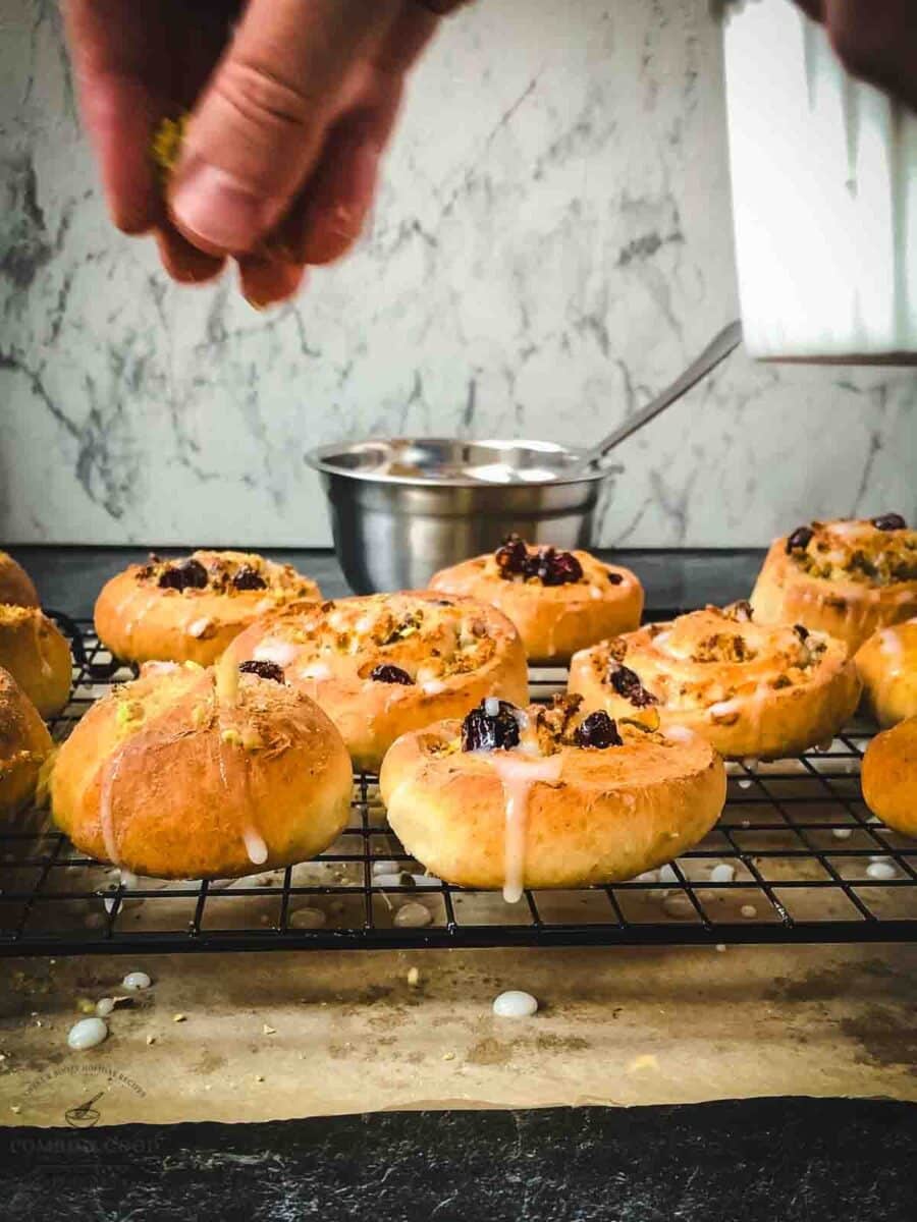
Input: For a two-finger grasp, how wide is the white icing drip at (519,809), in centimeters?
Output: 0.6
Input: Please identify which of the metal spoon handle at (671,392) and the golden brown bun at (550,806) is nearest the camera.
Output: golden brown bun
